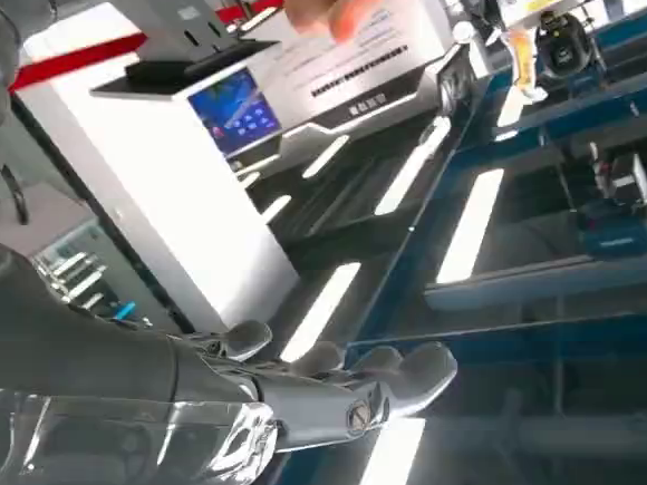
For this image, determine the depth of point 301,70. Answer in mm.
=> ~9653 mm
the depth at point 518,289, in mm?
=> ~2511 mm
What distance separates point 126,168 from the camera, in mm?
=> ~3659 mm
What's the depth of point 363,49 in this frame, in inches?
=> ~363.1 in
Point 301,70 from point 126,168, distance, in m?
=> ~6.742 m
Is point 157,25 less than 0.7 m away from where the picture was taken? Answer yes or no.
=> No
